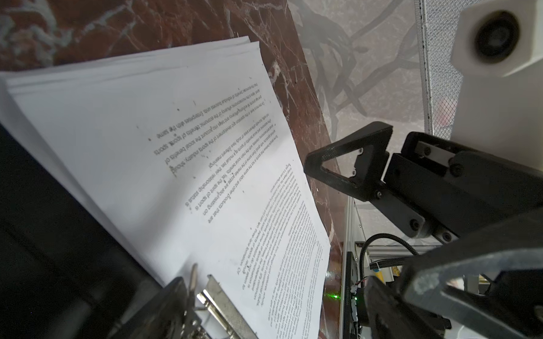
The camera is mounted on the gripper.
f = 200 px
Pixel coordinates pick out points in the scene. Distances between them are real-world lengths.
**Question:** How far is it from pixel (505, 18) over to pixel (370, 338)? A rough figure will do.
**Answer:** 517 millimetres

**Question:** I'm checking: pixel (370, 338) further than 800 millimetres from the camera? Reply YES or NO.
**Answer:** NO

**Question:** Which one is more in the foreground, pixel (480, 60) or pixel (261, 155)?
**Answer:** pixel (480, 60)

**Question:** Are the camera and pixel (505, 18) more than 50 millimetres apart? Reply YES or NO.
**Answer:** YES

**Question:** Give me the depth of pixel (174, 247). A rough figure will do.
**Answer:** 113 millimetres

